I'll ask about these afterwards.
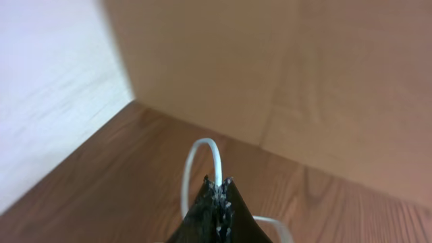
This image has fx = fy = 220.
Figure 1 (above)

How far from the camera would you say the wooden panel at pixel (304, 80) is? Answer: 40.2 centimeters from the camera.
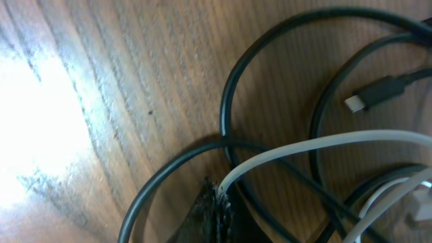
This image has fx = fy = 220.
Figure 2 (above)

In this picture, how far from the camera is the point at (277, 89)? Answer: Depth: 10.8 centimeters.
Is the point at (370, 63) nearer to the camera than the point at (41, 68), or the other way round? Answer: The point at (41, 68) is the nearer one.
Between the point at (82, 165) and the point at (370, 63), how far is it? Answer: Estimated: 15.3 centimeters.
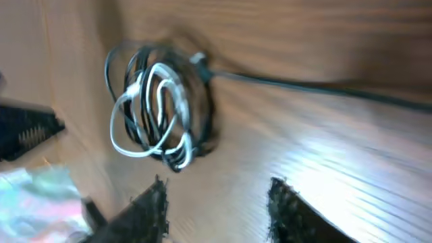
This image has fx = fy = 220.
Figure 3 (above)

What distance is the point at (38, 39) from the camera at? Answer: Somewhere near 69.4 centimeters.
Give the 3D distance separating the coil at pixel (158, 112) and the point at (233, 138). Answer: Around 11.6 centimeters.
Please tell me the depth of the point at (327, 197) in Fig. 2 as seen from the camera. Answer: About 12.1 centimeters from the camera.
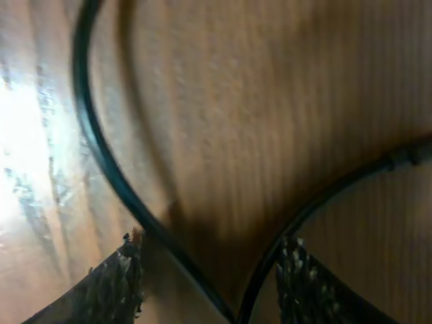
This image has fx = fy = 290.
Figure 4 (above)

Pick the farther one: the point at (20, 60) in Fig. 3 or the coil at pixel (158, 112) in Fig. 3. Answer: The point at (20, 60) in Fig. 3, it's more distant.
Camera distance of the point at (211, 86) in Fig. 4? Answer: About 9.0 centimeters.
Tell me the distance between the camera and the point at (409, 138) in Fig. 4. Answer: Maybe 10.5 centimeters.
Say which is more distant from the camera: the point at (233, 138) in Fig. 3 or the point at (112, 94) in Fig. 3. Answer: The point at (112, 94) in Fig. 3, by depth.
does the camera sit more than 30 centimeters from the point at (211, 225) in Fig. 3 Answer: no
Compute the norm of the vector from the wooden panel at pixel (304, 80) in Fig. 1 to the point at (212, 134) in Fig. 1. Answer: My estimate is 28.2 centimeters.
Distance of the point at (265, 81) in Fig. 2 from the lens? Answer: Its depth is about 10.6 centimeters.
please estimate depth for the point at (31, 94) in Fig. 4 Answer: I'd estimate 8.2 centimeters.
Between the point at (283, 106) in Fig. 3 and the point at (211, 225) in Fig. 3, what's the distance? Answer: Roughly 15.7 centimeters in a straight line.
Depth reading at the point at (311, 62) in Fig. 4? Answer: I'd estimate 9.4 centimeters.
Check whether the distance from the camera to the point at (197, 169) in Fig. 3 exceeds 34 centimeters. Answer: no
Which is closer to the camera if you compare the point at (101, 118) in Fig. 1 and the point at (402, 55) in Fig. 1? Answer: The point at (402, 55) in Fig. 1, it seems.
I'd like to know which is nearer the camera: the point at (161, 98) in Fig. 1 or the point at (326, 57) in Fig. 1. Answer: That would be the point at (326, 57) in Fig. 1.
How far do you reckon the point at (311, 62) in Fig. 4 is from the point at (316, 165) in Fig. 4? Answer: 3.4 centimeters
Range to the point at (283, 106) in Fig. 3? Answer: Estimated at 15.6 centimeters.
